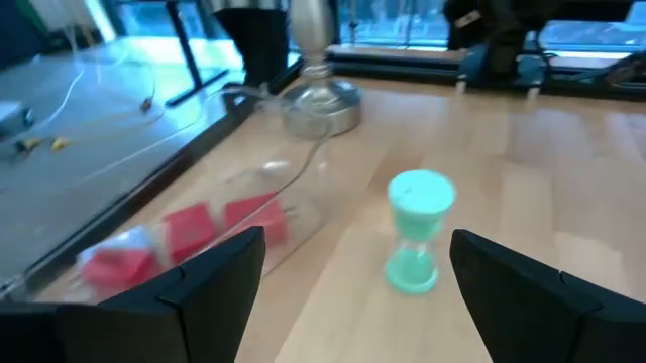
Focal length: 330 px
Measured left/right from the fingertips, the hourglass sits 0.053 metres to the right.
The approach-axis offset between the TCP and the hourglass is 0.106 metres.
